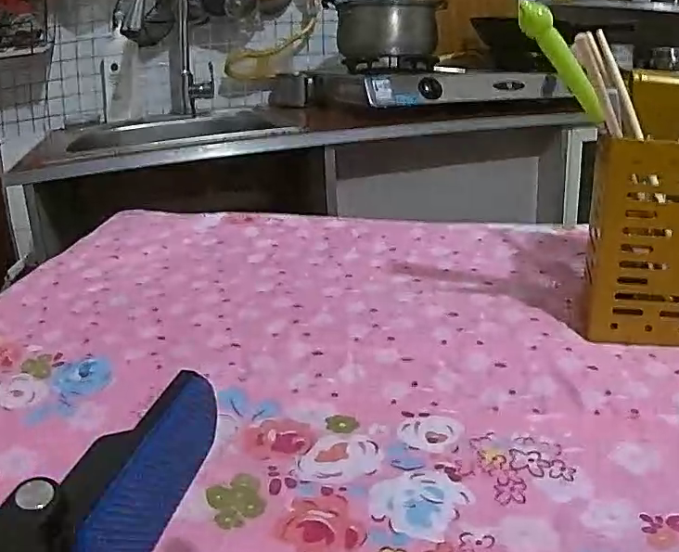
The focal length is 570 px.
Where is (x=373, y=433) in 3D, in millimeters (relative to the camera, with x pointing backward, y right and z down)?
(-268, 14, 76)

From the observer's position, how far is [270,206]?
45.85 inches

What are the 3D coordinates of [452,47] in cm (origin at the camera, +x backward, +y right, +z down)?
(-164.2, 33.3, -70.1)

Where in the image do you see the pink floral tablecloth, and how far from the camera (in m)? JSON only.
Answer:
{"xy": [355, 460], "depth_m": 0.252}

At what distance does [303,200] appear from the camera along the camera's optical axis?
116.8 centimetres

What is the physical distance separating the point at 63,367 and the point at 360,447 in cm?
19.0

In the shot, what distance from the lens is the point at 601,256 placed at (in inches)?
12.26

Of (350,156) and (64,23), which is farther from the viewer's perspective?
(64,23)

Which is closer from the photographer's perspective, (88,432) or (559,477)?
(559,477)

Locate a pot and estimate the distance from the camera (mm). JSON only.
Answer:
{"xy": [392, 24], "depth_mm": 1202}

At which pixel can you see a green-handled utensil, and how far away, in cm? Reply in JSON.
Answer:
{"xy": [559, 57], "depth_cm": 27.5}

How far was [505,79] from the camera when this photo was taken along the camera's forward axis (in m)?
1.221

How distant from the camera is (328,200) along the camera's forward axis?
1.116 m

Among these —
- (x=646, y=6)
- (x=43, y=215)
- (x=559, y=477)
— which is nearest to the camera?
(x=559, y=477)

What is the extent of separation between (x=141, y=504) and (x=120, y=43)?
4.856ft

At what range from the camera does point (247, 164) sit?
43.97 inches

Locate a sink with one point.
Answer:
(170, 131)

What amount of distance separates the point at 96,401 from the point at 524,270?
0.318m

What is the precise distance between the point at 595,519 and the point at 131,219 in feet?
1.661

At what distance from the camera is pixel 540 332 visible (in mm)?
340

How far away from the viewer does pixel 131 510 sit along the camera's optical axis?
3.23 inches
